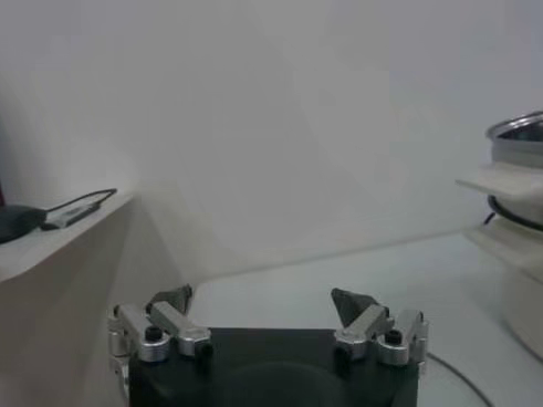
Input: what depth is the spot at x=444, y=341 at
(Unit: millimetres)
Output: Maybe 406 millimetres.
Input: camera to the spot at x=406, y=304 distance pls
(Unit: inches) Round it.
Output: Approximately 19 inches.
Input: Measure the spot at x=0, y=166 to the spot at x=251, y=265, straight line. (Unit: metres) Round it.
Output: About 0.49 metres, straight-line.
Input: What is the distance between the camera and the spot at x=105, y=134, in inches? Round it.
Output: Its depth is about 24 inches.
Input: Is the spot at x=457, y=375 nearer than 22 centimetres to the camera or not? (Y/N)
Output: N
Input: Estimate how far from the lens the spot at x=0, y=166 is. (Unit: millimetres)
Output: That's 626 millimetres.
